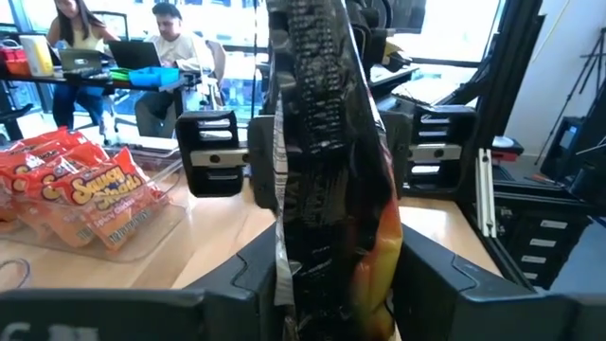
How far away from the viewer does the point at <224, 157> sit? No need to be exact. 196 mm.
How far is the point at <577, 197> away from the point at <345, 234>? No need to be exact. 718 mm.
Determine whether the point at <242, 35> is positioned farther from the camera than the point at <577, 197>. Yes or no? Yes.
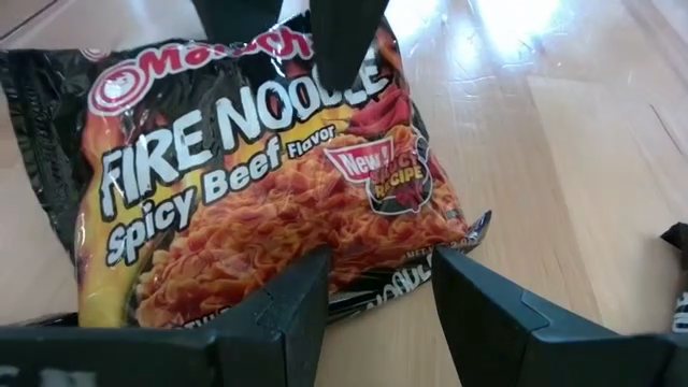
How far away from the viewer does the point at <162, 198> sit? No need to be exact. 97 mm.
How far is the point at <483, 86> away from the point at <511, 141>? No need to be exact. 42 mm.
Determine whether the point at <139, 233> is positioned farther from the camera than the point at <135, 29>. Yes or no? No.
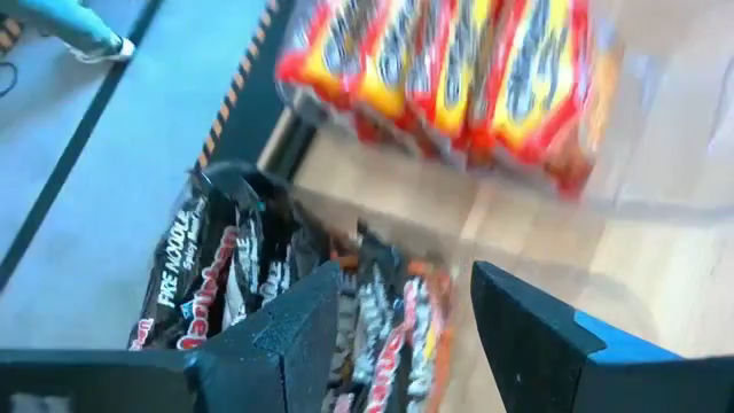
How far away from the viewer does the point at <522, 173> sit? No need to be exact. 257 mm.
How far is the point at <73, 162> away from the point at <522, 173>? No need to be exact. 1773 mm.
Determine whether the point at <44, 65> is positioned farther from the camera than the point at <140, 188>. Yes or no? Yes.
